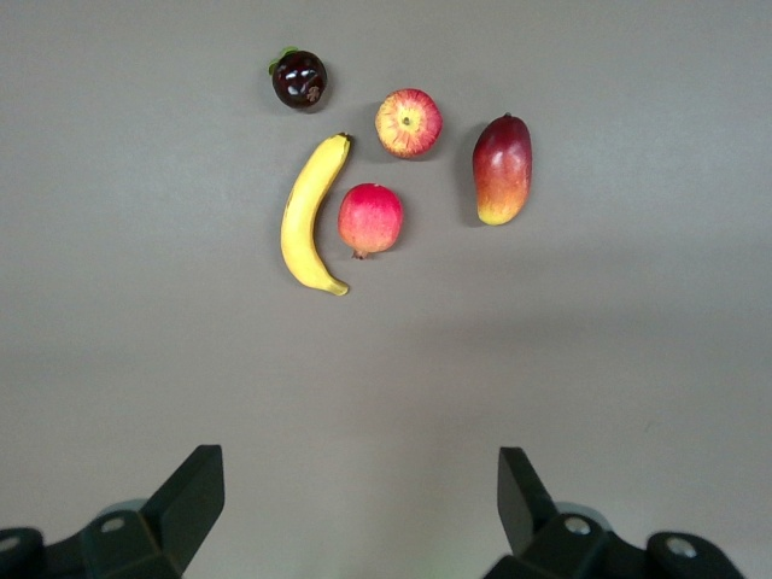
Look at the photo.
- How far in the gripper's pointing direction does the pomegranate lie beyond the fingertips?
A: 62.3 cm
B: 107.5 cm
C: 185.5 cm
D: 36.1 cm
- D
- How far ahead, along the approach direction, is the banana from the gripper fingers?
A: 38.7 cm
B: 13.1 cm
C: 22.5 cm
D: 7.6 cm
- A
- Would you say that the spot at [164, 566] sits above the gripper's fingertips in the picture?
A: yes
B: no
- B
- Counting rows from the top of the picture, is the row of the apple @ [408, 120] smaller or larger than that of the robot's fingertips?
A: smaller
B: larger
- A
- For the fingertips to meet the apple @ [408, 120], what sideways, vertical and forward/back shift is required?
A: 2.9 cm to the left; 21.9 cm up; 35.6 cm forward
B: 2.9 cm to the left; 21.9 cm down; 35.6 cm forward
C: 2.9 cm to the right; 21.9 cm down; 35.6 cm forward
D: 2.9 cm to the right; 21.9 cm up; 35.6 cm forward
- D
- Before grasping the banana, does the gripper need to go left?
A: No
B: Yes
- B
